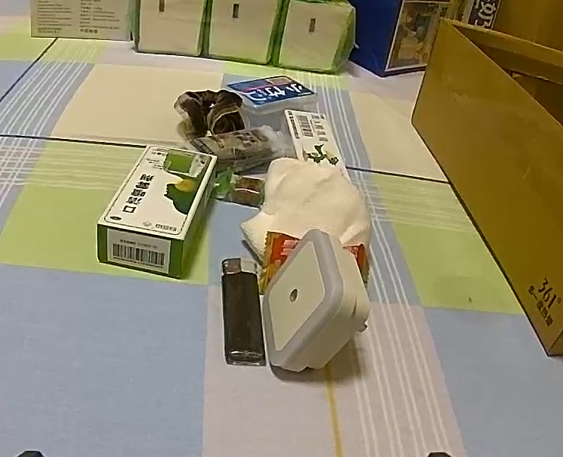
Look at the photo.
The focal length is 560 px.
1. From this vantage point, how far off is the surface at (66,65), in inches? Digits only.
23.7
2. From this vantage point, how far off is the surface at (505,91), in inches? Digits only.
17.2
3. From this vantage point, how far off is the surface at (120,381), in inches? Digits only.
11.3
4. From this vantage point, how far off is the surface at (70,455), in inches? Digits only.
9.6
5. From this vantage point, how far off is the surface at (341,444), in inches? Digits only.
11.1
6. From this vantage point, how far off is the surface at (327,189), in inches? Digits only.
15.4
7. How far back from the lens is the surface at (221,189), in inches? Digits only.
17.6
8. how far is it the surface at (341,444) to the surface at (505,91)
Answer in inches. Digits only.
12.5
